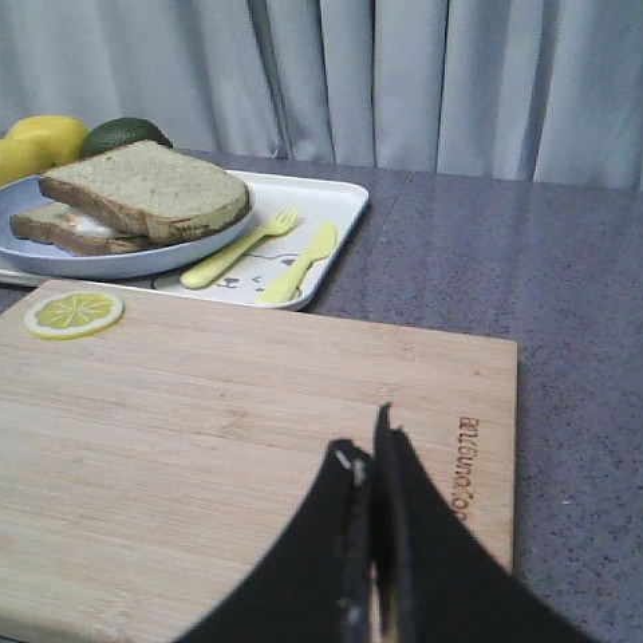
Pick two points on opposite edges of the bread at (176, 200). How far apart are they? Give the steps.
True size ≈ 14.3 cm
Edges: (73, 162), (234, 222)
Size in pixels = √((234 − 73)² + (222 − 162)²) = 172 px
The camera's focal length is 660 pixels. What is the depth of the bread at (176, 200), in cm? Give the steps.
Depth = focal length × true size / size in pixels = 660 × 14.3 / 172 = 54.9 cm
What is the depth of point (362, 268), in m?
0.540
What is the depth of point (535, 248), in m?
0.583
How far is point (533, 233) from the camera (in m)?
0.612
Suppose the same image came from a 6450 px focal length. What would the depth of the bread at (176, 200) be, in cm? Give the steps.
Depth = focal length × true size / size in pixels = 6450 × 14.3 / 172 = 536.2 cm
